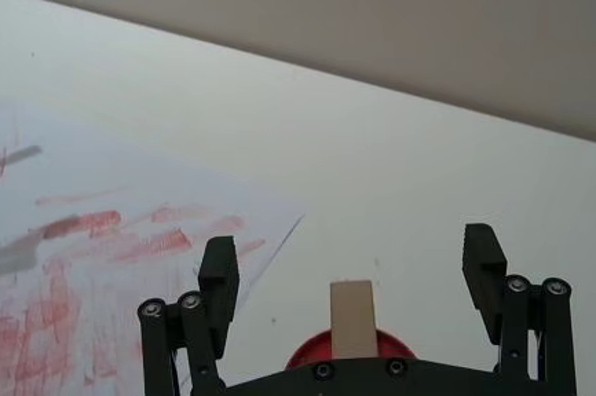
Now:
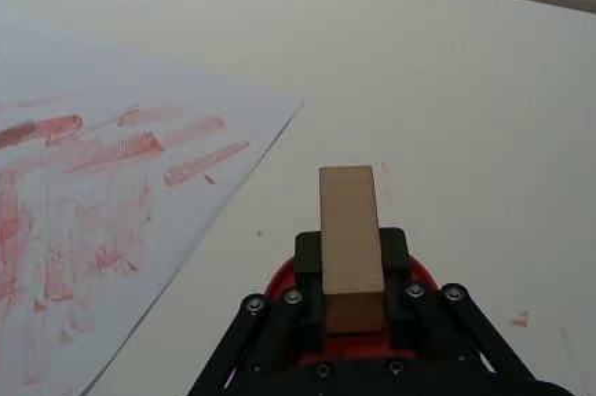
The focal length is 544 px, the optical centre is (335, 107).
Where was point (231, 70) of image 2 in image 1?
[248, 174]
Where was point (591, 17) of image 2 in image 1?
[553, 135]
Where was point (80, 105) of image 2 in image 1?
[117, 201]
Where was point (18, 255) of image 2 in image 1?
[69, 335]
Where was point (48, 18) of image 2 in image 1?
[87, 120]
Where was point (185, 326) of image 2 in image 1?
out of view
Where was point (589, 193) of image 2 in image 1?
hidden
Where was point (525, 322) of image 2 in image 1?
out of view
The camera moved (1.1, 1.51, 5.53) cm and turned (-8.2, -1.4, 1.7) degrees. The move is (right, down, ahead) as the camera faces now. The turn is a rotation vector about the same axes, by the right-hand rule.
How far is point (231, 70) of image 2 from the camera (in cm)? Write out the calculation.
In image 1: (248, 174)
Lens distortion: small
Without the rotation = (248, 174) rotated by (8.2, 1.4, -1.7) degrees = (263, 98)
Disparity in x = 263 - 231 = 32 px
Pixels from centre = 263 - 335 = -72 px
Depth = (focal length · move right - pixels from centre · move ahead) / disparity = (544 · 1.1 - (-72) · 5.53) / 32 = (598.4 - (-398.16)) / 32 = 996.56 / 32 = 31.1 cm
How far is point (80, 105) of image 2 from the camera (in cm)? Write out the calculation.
In image 1: (117, 201)
Lens distortion: small
Without the rotation = (117, 201) rotated by (8.2, 1.4, -1.7) degrees = (137, 128)
Disparity in x = 137 - 80 = 57 px
Pixels from centre = 137 - 335 = -198 px
Depth = (focal length · move right - pixels from centre · move ahead) / disparity = (544 · 1.1 - (-198) · 5.53) / 57 = (598.4 - (-1094.94)) / 57 = 1693.34 / 57 = 29.7 cm
